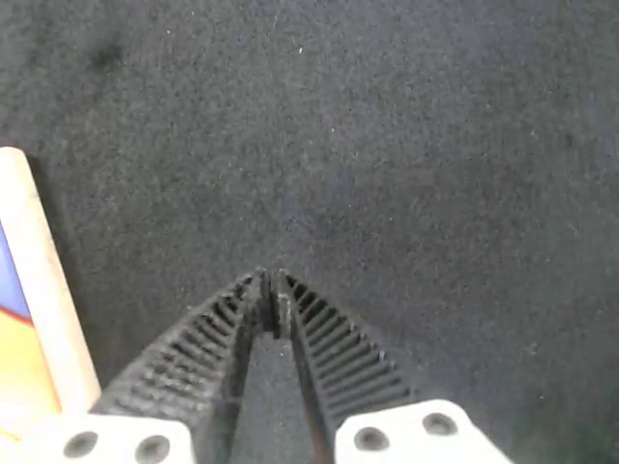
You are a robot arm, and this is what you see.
1. What's the distance to the surface at [478, 98] from the camera position (inches)? Round it. Format: JSON
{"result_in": 6}
2. What's the distance to the surface at [257, 66] from the camera position (inches)? Round it. Format: JSON
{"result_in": 6}
3. What's the distance to the surface at [242, 58] from the camera position (inches)? Round it. Format: JSON
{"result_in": 6}
4. What's the distance to the surface at [584, 203] from the camera position (inches)? Round it. Format: JSON
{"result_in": 6}
5. What's the distance to the surface at [36, 47] from the camera position (inches)? Round it. Format: JSON
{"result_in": 6}
6. What's the distance to the surface at [497, 105] from the camera position (inches)? Round it. Format: JSON
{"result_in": 6}
7. Quick one: depth of the surface at [304, 147] (inches)? Round it. Format: JSON
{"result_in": 6}
